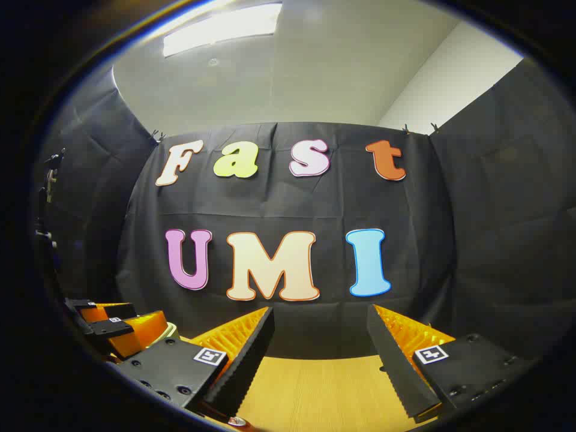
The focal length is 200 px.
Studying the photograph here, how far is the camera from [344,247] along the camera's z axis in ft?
2.46

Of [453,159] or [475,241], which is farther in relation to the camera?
[453,159]

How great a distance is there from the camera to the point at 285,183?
0.88m

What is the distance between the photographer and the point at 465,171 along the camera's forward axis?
2.072 feet

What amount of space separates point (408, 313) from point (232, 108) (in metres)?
2.70

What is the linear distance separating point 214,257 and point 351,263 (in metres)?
0.58

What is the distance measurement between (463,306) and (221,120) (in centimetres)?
306.5

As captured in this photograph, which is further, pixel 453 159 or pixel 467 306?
pixel 453 159

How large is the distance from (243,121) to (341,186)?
2.05m

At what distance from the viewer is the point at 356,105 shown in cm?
195.3

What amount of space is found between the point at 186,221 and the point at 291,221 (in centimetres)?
50.8

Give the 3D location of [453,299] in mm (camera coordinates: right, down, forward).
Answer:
(790, 476, 592)

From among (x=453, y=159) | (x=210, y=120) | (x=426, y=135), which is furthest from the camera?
(x=210, y=120)

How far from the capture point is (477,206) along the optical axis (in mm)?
556

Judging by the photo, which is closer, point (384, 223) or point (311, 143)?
point (384, 223)

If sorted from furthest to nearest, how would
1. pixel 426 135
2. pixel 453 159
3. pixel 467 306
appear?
pixel 426 135, pixel 453 159, pixel 467 306

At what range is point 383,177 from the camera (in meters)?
0.86

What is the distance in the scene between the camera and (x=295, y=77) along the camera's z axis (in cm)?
153.1

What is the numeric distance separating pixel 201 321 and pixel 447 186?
1476 mm

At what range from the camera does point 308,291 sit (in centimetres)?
70.2

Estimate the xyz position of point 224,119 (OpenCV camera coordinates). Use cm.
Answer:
(-88.8, -141.3, 213.9)

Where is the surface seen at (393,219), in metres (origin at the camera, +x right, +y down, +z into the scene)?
(0.470, 0.018, 0.768)

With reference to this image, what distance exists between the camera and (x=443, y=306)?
1.941ft
